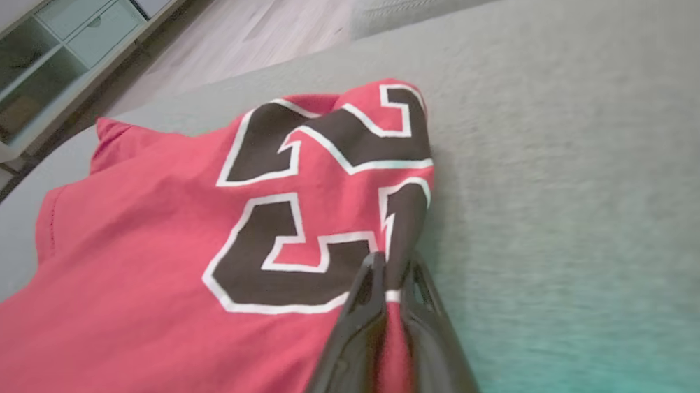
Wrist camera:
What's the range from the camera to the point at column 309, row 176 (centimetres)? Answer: 11.3 cm
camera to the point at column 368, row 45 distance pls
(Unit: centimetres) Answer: 26.1 cm
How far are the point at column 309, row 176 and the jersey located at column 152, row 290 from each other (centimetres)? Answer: 6.6 cm
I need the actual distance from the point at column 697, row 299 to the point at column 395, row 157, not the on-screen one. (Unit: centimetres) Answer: 9.0 cm
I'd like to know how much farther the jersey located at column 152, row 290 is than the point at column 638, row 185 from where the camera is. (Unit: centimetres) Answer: 2.2 cm
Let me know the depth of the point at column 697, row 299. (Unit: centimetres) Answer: 7.2 cm
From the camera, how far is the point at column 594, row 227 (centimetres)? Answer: 9.5 cm
